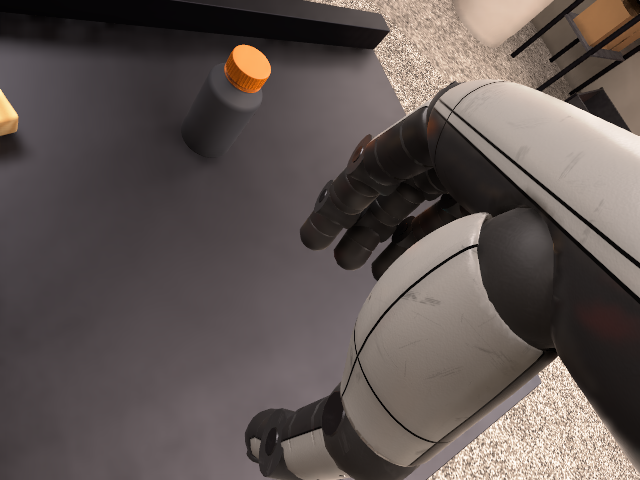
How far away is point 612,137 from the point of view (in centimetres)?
9.9

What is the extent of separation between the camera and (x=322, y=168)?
0.689 meters

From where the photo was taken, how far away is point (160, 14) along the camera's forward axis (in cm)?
60.6

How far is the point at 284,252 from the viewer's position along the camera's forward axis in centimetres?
59.0

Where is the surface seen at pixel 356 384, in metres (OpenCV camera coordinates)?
(0.010, 0.038, 0.123)

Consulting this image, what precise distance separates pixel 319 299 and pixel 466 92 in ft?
1.519

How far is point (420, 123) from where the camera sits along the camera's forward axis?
0.574 feet

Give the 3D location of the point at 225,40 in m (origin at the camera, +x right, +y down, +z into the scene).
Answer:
(-0.138, -0.291, 0.687)

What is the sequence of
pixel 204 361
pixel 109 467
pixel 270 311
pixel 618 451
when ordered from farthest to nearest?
pixel 618 451 > pixel 270 311 > pixel 204 361 > pixel 109 467

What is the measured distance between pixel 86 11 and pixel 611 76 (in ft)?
14.879

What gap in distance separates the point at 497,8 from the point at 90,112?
3.531 meters

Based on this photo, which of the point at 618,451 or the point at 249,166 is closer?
the point at 249,166

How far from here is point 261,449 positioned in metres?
0.179

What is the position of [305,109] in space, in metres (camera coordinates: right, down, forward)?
(-0.022, -0.200, 0.721)

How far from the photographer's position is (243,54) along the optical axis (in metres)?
0.487

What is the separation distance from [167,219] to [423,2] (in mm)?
3355

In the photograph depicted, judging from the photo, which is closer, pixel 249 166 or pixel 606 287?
pixel 606 287

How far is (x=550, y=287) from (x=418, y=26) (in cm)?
339.8

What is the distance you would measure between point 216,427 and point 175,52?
1.549ft

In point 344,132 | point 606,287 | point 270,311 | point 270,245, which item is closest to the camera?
point 606,287

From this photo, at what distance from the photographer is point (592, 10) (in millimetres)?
3357

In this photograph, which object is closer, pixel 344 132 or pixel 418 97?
pixel 344 132

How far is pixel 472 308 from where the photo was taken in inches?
3.89
